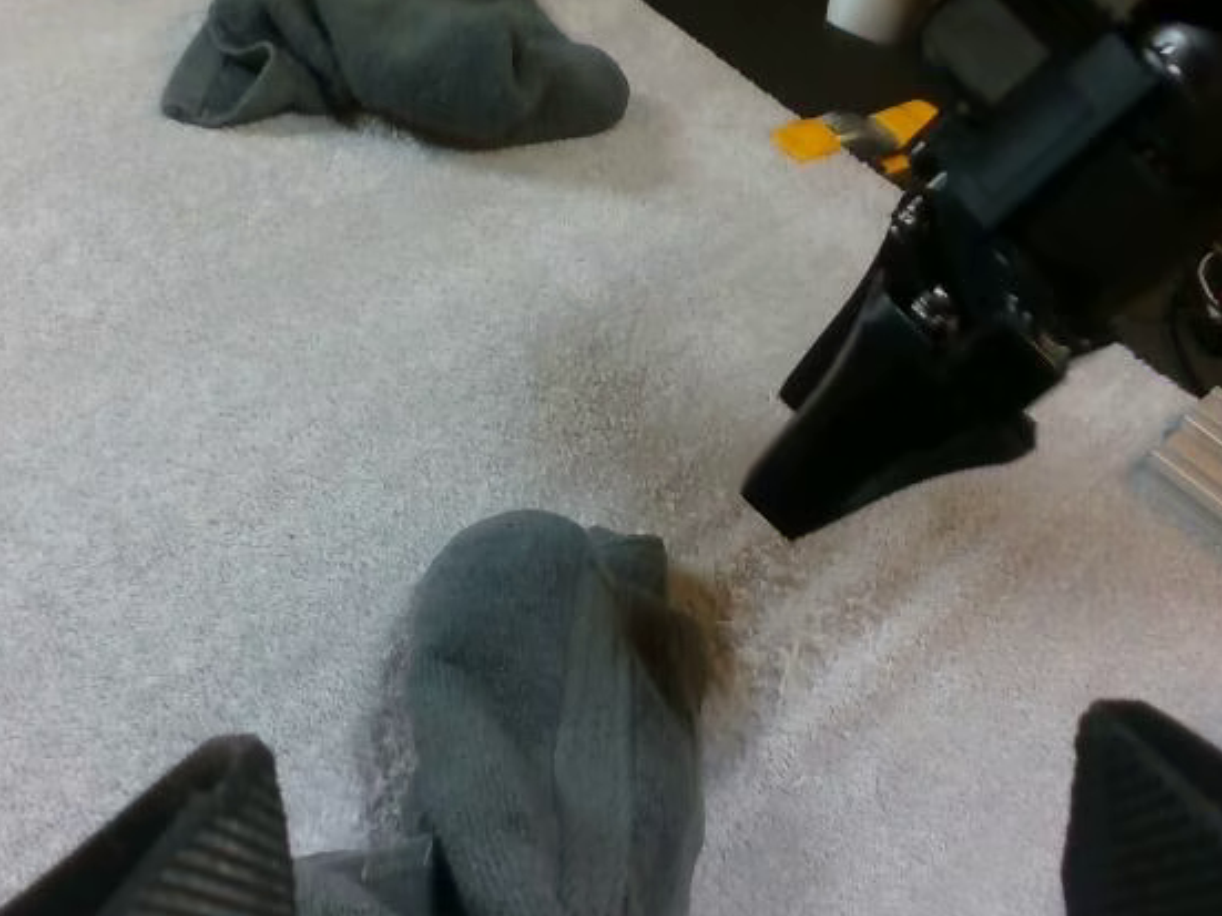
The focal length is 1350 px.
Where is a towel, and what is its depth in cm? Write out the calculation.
Location: (451, 52)
Edge pixels: (201, 30), (615, 62)
Size in the image = √((615 − 201)² + (62 − 30)²) = 415 px
Actual size ≈ 19.4 cm
Distance = focal length × actual size / size in the image = 1350 × 19.4 / 415 = 63.1 cm
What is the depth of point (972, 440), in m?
0.299
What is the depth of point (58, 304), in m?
0.505
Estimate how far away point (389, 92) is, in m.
0.606
